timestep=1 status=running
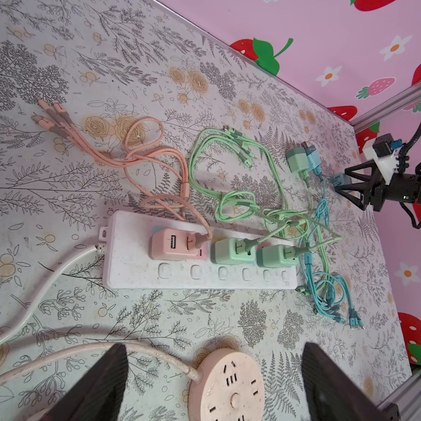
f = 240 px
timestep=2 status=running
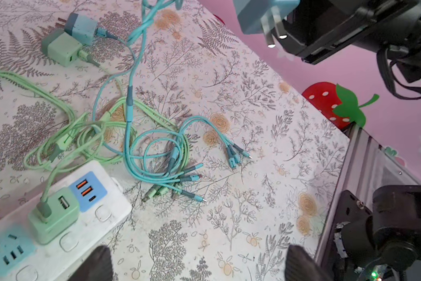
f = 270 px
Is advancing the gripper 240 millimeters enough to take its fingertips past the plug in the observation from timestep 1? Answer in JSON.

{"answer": true}

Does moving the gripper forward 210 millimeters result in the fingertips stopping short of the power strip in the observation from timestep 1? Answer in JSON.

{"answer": false}

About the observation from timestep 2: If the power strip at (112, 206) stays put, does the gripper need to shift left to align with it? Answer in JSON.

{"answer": true}

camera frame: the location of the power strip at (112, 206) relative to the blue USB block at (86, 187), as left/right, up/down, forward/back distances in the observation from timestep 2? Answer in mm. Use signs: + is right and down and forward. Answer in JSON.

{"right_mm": 30, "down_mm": 20, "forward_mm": 0}

